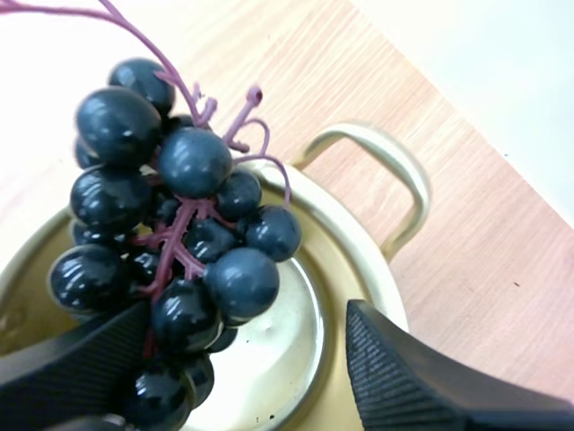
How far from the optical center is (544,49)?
0.230 metres

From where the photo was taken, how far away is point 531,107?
0.223 metres

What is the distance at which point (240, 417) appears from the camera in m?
0.189

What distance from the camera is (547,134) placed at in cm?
22.2

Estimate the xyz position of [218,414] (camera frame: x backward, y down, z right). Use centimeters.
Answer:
(-18.9, 10.7, -3.9)

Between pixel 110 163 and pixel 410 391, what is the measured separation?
0.300 ft

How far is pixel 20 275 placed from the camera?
0.125 m

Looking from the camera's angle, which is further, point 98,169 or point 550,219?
point 550,219

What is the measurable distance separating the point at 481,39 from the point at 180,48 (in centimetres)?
19.5

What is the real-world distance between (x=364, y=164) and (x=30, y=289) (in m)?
0.177

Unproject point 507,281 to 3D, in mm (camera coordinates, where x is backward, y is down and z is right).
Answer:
(-212, 38, 134)

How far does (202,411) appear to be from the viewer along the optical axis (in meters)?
0.188

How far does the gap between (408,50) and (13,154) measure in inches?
9.77

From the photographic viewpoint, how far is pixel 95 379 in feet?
0.275

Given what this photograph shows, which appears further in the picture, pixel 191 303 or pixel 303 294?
pixel 303 294

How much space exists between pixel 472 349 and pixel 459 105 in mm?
152

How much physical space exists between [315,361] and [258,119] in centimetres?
14.5

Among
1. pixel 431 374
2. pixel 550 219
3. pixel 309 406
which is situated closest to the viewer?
pixel 431 374

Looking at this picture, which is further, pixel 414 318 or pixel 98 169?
pixel 414 318

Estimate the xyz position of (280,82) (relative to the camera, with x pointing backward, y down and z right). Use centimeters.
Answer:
(-21.6, -8.5, -0.6)

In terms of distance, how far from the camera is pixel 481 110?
21.9cm

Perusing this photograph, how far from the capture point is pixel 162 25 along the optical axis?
21.5 centimetres

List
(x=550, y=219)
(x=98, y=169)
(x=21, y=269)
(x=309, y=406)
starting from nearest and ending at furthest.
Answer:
(x=98, y=169) → (x=21, y=269) → (x=309, y=406) → (x=550, y=219)
